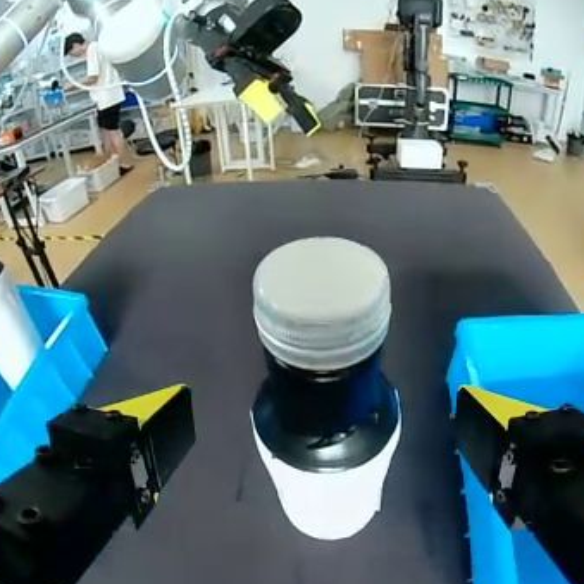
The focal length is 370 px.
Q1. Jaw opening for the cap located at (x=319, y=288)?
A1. Approximately 1.4 in.

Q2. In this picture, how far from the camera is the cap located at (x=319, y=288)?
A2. Approximately 3.9 in.

